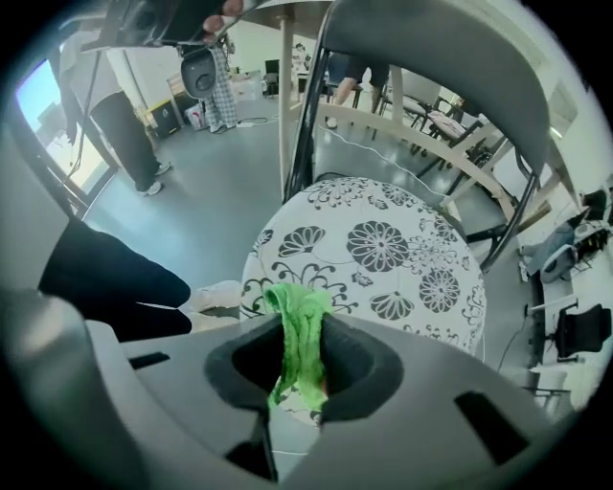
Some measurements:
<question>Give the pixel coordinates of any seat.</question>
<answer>[384, 249]</answer>
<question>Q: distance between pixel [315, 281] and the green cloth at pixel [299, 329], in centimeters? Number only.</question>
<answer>9.5</answer>
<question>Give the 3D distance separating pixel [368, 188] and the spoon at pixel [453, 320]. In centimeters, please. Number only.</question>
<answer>no spoon visible</answer>
